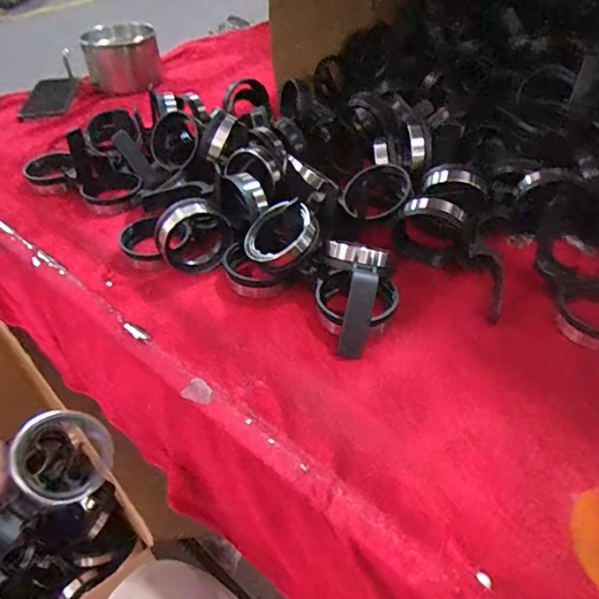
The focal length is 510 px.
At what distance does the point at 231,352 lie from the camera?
0.437 meters

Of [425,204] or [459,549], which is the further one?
[425,204]

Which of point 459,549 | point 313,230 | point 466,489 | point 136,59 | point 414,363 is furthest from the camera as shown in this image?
point 136,59

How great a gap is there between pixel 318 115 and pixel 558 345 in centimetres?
39.7

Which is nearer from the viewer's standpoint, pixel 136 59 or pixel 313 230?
pixel 313 230

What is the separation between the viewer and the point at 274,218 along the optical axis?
0.491 metres

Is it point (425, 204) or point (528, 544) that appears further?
point (425, 204)

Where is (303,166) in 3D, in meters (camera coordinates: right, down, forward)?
(0.004, -0.149, 0.569)

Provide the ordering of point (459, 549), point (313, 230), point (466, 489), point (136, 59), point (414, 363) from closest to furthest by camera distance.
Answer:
point (459, 549), point (466, 489), point (414, 363), point (313, 230), point (136, 59)

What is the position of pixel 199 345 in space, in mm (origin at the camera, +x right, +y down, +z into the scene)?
(-87, 40, 442)

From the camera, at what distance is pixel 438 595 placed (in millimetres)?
285

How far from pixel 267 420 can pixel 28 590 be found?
67.7 cm

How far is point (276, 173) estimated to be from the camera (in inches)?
21.93

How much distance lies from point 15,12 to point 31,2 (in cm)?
7.5

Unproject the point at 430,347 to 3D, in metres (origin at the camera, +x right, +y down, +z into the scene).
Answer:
(0.111, 0.041, 0.427)

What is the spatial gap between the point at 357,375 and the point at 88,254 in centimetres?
30.9

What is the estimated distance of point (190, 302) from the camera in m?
0.485

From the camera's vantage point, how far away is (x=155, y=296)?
1.607 feet

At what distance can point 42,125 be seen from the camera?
2.748 feet

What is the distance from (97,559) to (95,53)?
0.830m

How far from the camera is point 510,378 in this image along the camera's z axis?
1.327ft

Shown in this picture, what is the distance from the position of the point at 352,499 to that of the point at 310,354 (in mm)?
132

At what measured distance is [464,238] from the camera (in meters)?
0.478
